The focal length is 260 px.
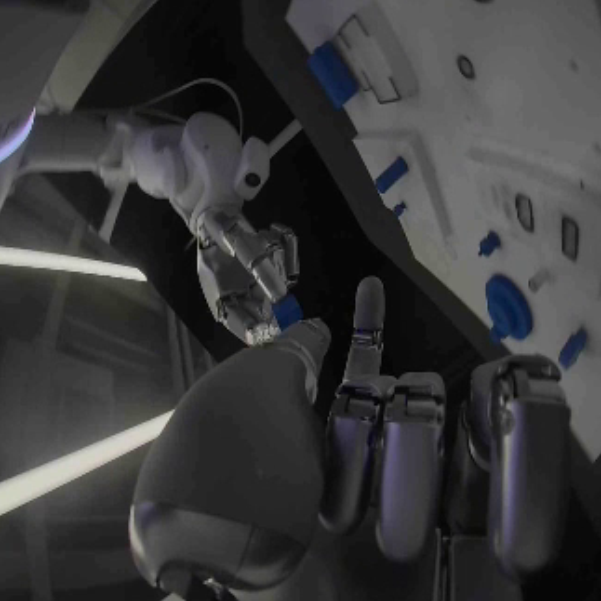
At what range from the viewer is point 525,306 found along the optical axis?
0.569 ft

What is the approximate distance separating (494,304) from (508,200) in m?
0.105

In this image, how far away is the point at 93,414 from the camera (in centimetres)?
155.5

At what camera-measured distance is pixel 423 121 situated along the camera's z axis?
0.190 meters

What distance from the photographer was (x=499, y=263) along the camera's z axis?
193 mm

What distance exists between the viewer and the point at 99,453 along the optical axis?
1.057m

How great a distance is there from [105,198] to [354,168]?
1.329 metres

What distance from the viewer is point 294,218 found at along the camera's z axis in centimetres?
110.9

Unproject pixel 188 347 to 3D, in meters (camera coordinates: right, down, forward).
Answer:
(-1.111, 0.342, 2.331)

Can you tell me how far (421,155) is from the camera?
219 mm

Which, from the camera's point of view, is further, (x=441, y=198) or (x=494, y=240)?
(x=441, y=198)

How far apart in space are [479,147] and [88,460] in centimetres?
175.4

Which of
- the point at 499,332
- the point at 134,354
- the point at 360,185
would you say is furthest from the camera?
the point at 134,354

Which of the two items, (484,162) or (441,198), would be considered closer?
(484,162)

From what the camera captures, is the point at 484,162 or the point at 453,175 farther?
the point at 453,175

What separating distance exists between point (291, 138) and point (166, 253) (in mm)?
785

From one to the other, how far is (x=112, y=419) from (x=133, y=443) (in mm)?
734

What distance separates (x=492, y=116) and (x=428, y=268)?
1.015ft

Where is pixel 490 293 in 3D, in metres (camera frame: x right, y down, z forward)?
(0.191, -0.013, 0.211)

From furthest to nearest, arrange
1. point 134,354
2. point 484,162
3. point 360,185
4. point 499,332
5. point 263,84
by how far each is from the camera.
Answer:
point 134,354, point 263,84, point 360,185, point 499,332, point 484,162

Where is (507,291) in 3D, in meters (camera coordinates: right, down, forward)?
(0.189, -0.015, 0.185)

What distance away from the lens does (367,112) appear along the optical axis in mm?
274

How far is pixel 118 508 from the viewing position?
4.739 ft
